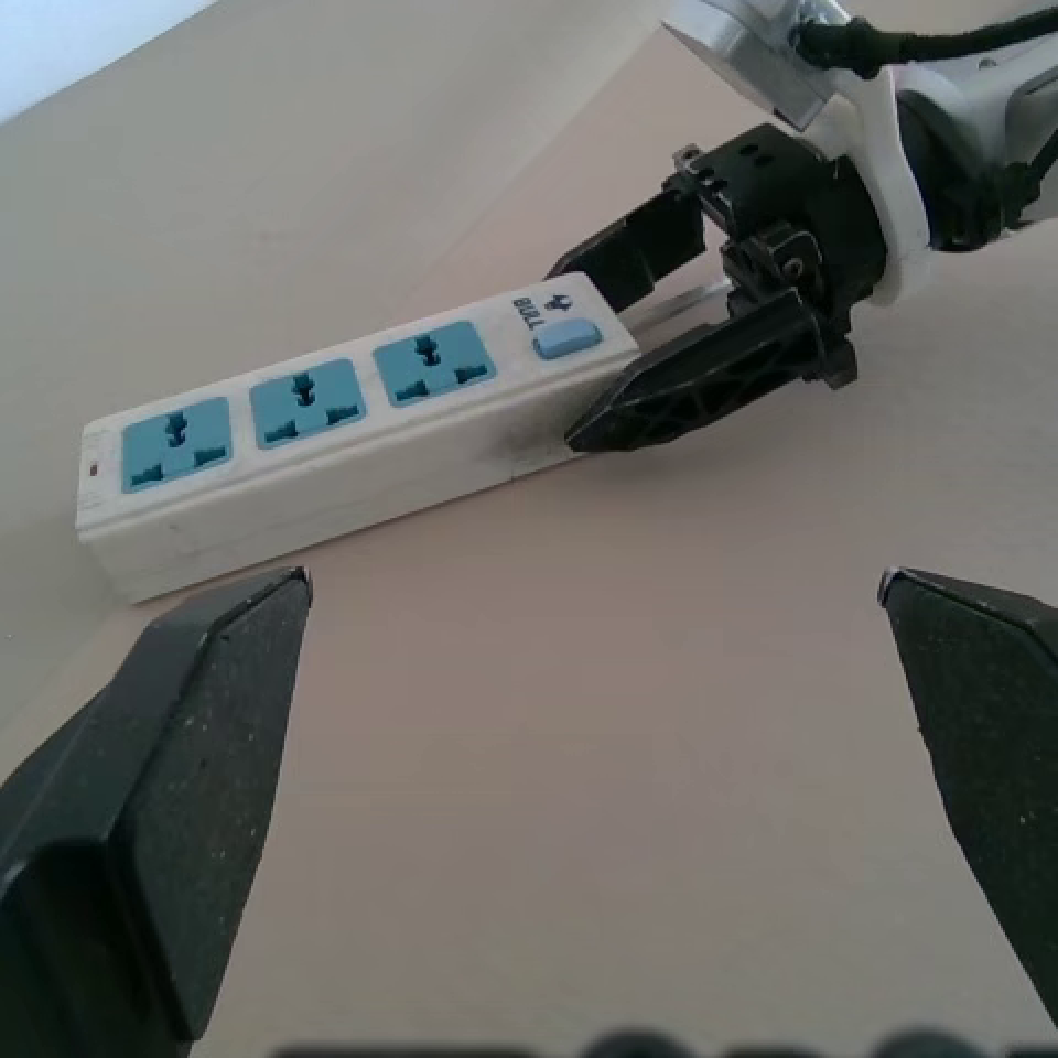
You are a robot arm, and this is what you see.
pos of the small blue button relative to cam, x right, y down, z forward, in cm 1.5, -6.0, 27.0
